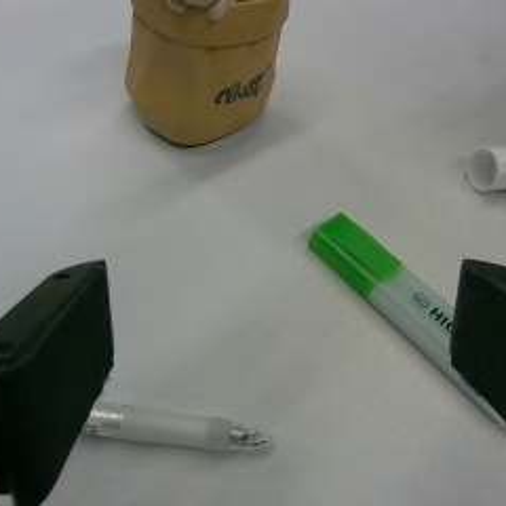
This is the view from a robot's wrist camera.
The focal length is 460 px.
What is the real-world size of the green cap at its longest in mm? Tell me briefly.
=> around 38 mm
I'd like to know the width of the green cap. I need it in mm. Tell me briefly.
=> Maybe 23 mm.
